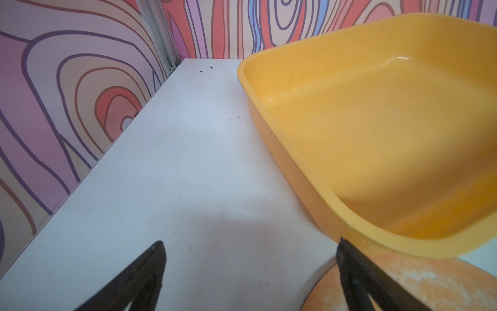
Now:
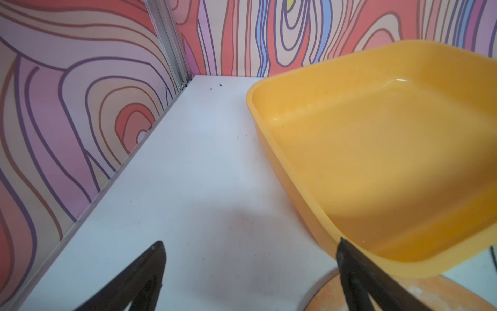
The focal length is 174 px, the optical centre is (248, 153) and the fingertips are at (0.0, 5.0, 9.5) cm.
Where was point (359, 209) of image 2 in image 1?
[366, 189]
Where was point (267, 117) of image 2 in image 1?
[262, 95]
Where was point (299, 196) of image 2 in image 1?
[302, 178]
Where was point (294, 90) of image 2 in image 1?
[291, 66]
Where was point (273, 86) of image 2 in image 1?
[268, 59]
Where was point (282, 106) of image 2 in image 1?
[278, 84]
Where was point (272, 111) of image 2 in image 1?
[266, 90]
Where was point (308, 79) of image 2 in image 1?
[306, 53]
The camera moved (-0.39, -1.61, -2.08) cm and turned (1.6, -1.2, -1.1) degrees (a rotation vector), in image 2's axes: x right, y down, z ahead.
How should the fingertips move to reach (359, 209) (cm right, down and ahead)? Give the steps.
In image 1: (366, 189)
Lens distortion: small, but non-square pixels can throw off triangulation
Depth by eye ~ 19.8 cm
Right of the camera ~ 12.7 cm
Down from the camera ~ 6.0 cm
From the fingertips = (right, down, depth) - fingertips = (12.7, 6.0, 19.8) - (0.0, 5.0, 9.5) = (12.7, 1.0, 10.3) cm
Between the fingers? no
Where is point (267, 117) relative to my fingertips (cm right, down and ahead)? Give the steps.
In image 1: (262, 95)
Lens distortion: small, but non-square pixels can throw off triangulation
Depth by eye ~ 28.5 cm
Right of the camera ~ 3.2 cm
Down from the camera ~ -5.6 cm
From the fingertips = (right, down, depth) - fingertips = (3.2, -5.6, 28.5) - (0.0, 5.0, 9.5) = (3.2, -10.6, 19.0) cm
Between the fingers? no
